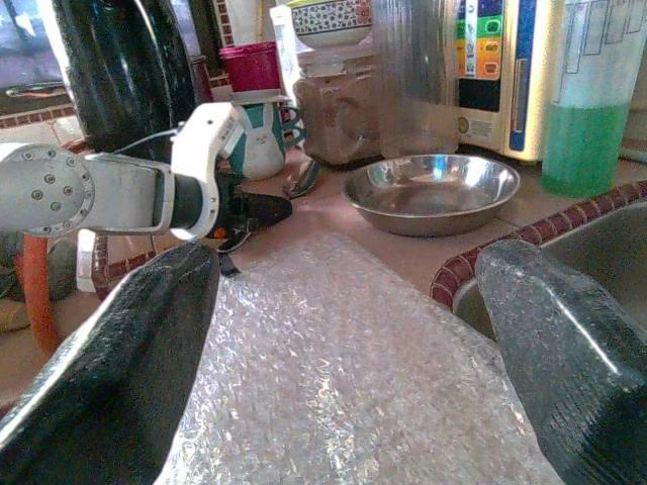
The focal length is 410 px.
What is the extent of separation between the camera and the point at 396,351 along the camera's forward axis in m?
0.215

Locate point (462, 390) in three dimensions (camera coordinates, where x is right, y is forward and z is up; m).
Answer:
(0.065, 0.187, -0.071)

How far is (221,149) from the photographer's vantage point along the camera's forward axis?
0.350 meters

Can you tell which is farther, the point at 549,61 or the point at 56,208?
the point at 549,61

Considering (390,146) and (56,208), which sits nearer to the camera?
(56,208)

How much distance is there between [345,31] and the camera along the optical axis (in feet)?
1.536

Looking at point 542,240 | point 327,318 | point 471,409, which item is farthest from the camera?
point 542,240

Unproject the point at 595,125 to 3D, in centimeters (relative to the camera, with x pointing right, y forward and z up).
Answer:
(22.9, 33.8, 9.4)

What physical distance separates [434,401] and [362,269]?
0.120 m

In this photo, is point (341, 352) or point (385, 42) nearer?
point (341, 352)

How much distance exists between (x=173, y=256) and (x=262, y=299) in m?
0.195

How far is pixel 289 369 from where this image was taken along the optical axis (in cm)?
21.6

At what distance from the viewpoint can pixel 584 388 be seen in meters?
0.062

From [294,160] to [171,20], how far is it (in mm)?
230

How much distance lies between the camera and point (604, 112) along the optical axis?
13.04 inches

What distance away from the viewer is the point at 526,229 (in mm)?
336

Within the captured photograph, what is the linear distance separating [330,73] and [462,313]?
0.323 meters

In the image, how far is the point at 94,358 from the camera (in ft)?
0.187

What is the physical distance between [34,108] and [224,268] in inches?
26.92

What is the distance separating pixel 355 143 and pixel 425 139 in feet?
0.286

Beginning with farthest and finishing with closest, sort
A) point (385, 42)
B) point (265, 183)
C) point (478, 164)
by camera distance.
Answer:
point (265, 183), point (385, 42), point (478, 164)

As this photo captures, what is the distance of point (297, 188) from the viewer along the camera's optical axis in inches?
18.68

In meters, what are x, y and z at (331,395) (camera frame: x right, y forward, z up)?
(0.004, 0.197, -0.077)
